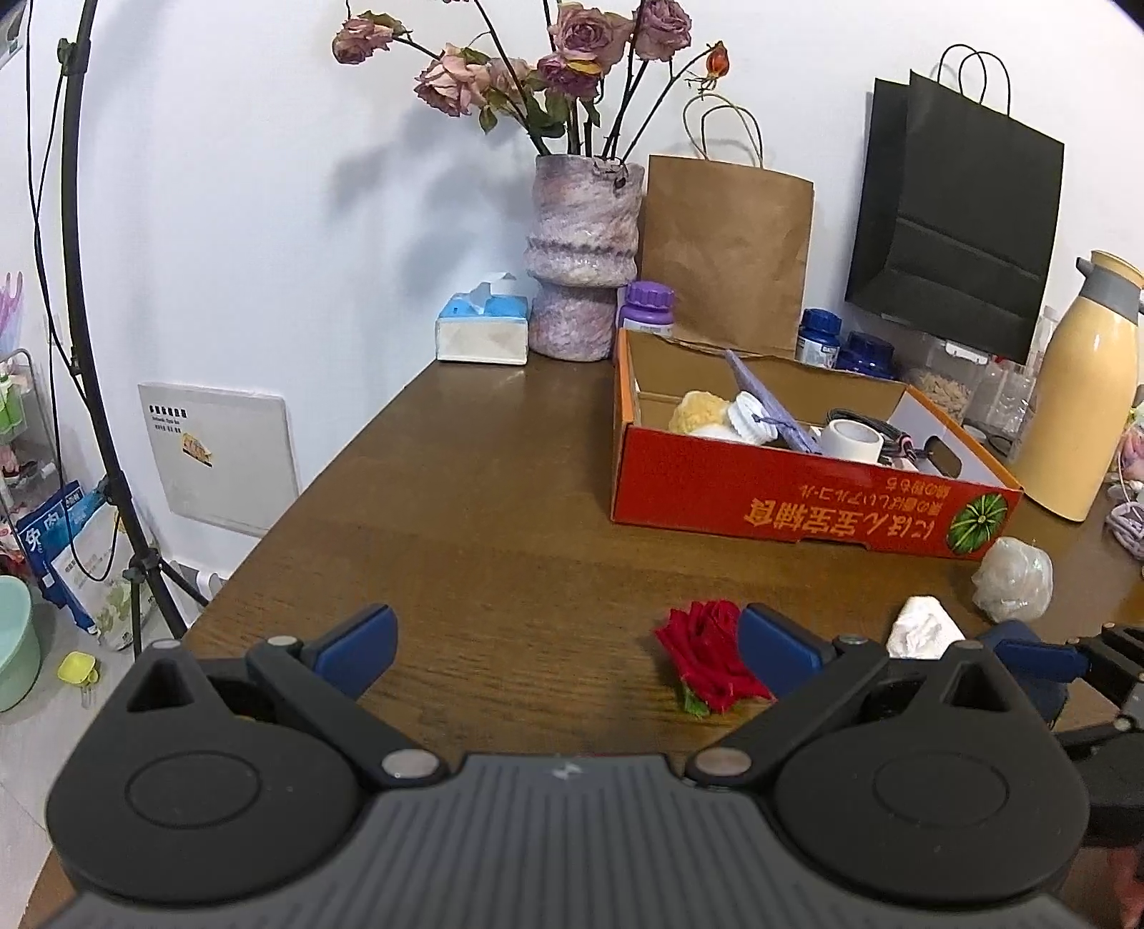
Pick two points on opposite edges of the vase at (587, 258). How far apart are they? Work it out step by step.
True size ≈ 12.3 cm
Edges: (525, 254), (635, 262)
Size in the image = √((635 - 525)² + (262 - 254)²) = 110 px
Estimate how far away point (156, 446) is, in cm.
90.6
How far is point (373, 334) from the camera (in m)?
0.745
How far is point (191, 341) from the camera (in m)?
0.781
